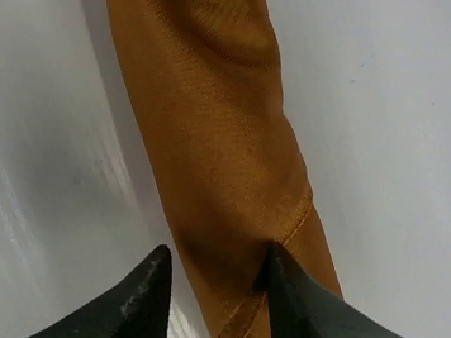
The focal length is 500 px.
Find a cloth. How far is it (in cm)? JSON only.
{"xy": [189, 14], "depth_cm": 13.7}
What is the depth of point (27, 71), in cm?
14.4
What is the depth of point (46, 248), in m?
0.15
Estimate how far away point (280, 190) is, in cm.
14.8
